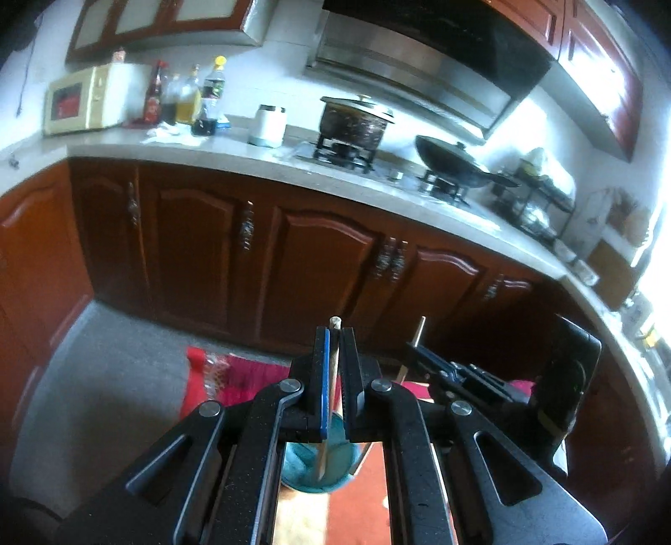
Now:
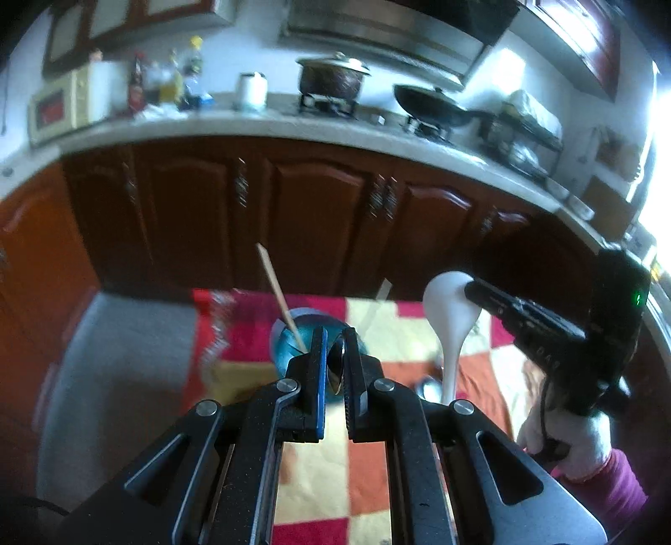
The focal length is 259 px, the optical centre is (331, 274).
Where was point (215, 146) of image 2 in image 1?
[224, 184]
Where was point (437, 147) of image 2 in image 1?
[453, 212]
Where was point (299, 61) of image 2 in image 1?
[322, 98]
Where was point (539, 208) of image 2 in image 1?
[545, 276]
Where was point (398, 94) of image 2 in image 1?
[419, 145]
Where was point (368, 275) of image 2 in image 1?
[365, 331]
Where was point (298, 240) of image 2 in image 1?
[298, 291]
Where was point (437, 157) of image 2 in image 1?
[452, 224]
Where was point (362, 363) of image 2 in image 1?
on the gripper
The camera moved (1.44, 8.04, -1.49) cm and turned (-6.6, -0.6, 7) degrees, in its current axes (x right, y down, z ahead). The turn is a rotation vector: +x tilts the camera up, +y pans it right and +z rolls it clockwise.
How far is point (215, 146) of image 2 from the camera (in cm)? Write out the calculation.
Same point in image 1: (224, 184)
Lens distortion: too large to triangulate
Depth by eye ≈ 59.5 cm
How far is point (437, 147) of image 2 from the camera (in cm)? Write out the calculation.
Same point in image 1: (453, 212)
Lens distortion: too large to triangulate
Depth by eye ≈ 66.7 cm
